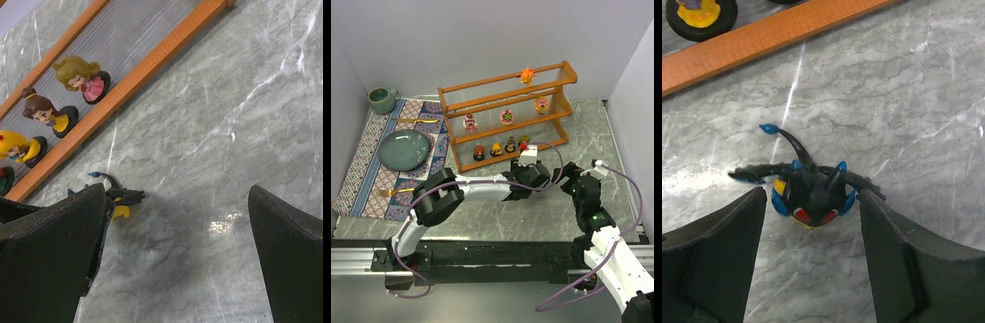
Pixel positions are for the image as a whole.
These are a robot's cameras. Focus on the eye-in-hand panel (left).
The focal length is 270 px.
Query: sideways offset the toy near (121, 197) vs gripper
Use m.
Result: left by 0.059m
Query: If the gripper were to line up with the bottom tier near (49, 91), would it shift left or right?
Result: left
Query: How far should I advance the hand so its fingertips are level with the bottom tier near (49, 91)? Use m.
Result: roughly 0.262m
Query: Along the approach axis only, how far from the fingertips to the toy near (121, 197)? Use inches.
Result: roughly 2.5in
